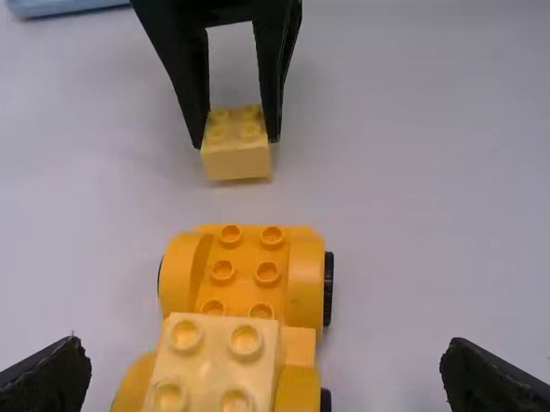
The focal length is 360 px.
tool tip to the yellow block located at (234, 149), distance please
a) 10.4 centimetres
b) 2.7 centimetres
c) 5.3 centimetres
d) 1.4 centimetres
a
